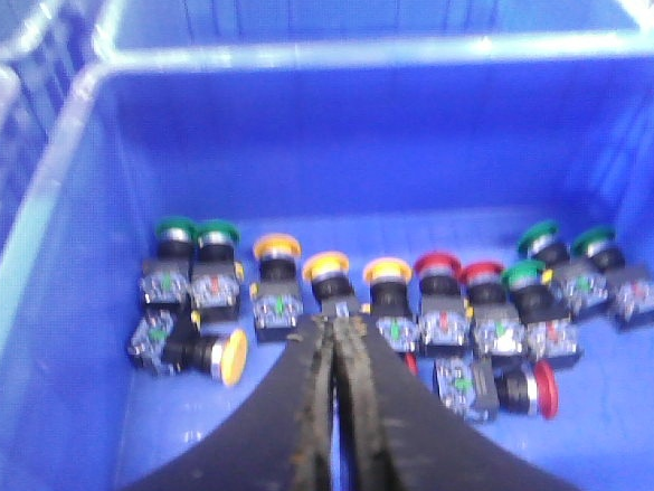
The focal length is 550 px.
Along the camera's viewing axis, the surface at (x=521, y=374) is 37.4 cm out.
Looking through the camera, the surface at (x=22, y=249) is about 26.9 cm away.
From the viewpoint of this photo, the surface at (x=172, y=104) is 38.9 cm away.
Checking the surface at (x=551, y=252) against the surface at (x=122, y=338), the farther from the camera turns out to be the surface at (x=551, y=252).
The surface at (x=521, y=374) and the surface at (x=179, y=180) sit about 29.1 cm from each other.
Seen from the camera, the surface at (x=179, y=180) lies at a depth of 43.9 cm.
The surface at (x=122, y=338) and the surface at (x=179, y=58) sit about 19.5 cm from each other.
